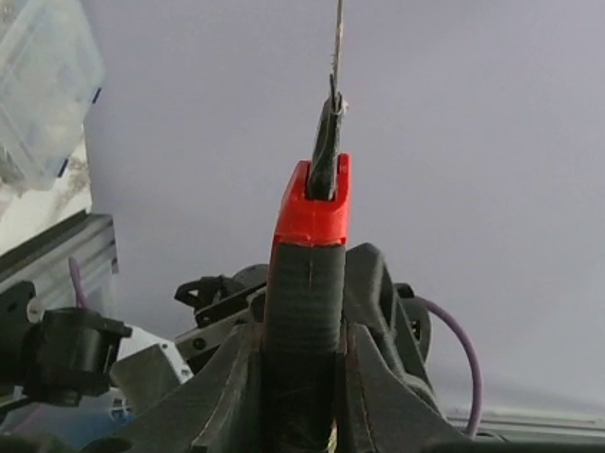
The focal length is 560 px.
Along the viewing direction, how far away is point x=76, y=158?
Approximately 0.749 meters
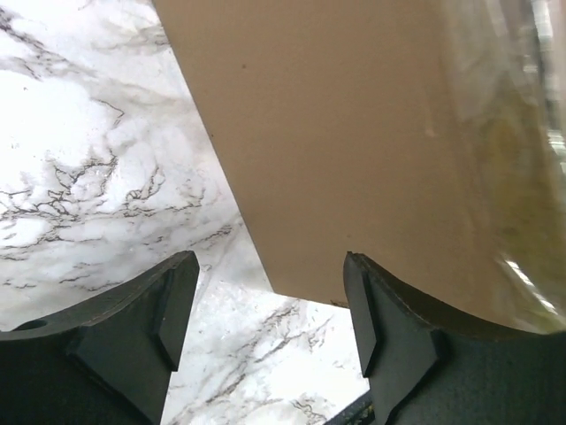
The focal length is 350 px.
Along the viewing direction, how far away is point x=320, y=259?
Approximately 0.197 meters
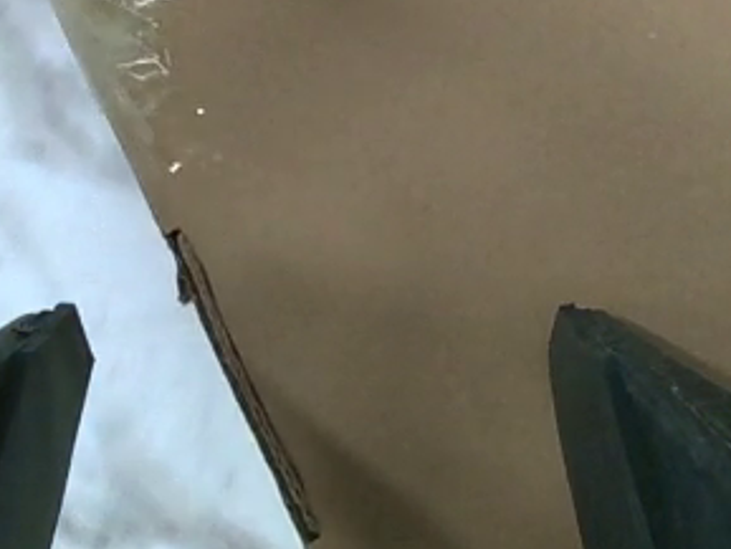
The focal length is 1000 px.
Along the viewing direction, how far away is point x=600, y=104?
Approximately 0.150 meters
